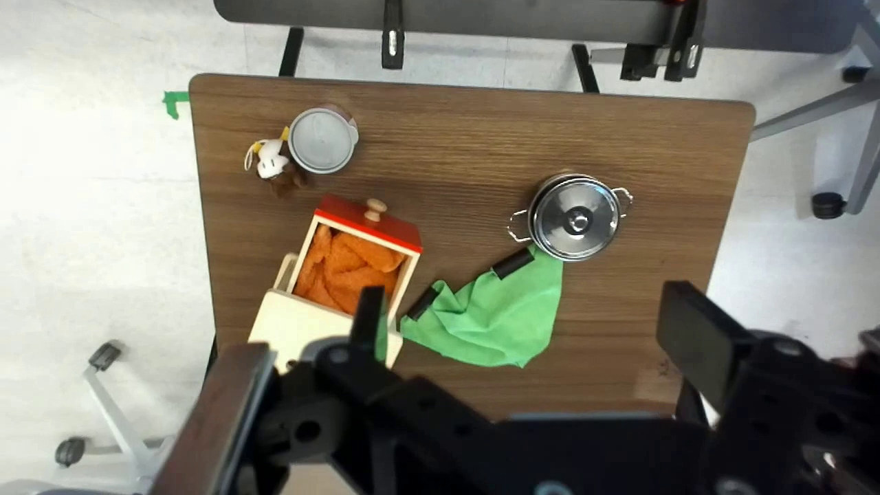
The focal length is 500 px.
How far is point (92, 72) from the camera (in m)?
1.19
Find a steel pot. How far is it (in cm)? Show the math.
Location: (575, 212)
Edge pixels: (532, 199), (615, 233)
Size in the image = √((615 − 532)² + (233 − 199)²) = 90 px
True size ≈ 10.4 cm
Distance from the camera = focal length × true size ÷ size in the image = 500 × 10.4 ÷ 90 = 57.8 cm
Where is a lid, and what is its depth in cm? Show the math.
Location: (322, 136)
Edge pixels: (291, 131), (353, 151)
Size in the image = √((353 − 291)² + (151 − 131)²) = 65 px
True size ≈ 6.5 cm
Distance from the camera = focal length × true size ÷ size in the image = 500 × 6.5 ÷ 65 = 50.0 cm
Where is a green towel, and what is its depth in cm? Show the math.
Location: (484, 325)
Edge pixels: (423, 344), (560, 293)
Size in the image = √((560 − 423)² + (344 − 293)²) = 146 px
True size ≈ 18.5 cm
Distance from the camera = focal length × true size ÷ size in the image = 500 × 18.5 ÷ 146 = 63.4 cm
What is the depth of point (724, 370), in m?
0.13
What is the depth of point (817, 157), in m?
1.32
